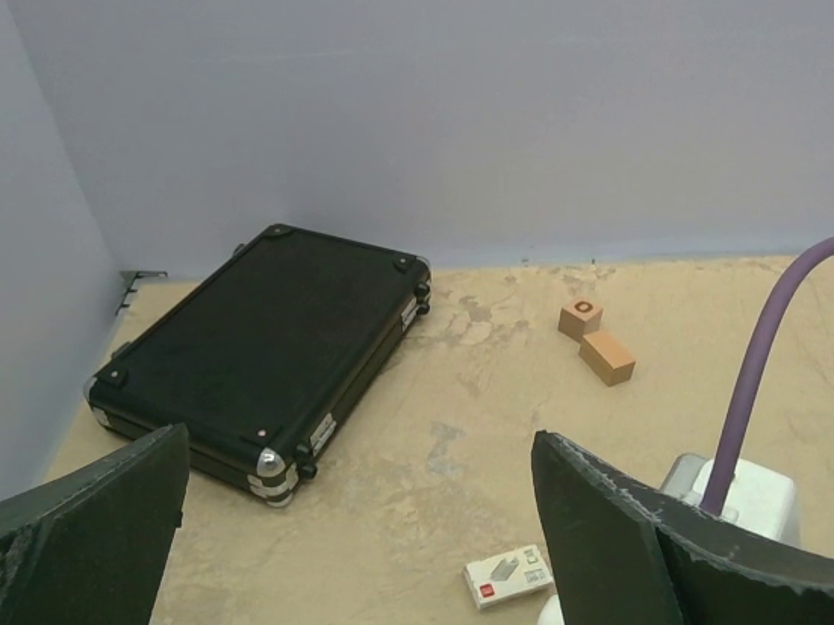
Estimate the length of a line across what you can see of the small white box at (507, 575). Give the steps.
Physical span: about 3.0 cm
Edge pixels: (500, 554), (515, 597)
Apparent span = sqrt((515 - 500)^2 + (597 - 554)^2) = 46 px
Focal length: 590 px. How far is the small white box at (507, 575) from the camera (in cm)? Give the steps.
Distance = focal length * physical span / apparent span = 590 * 3.0 / 46 = 38.5 cm
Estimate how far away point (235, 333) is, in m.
0.540
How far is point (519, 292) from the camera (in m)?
0.665
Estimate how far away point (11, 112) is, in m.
0.551
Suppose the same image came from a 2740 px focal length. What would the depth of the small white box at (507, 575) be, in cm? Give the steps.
Distance = focal length * physical span / apparent span = 2740 * 3.0 / 46 = 178.7 cm
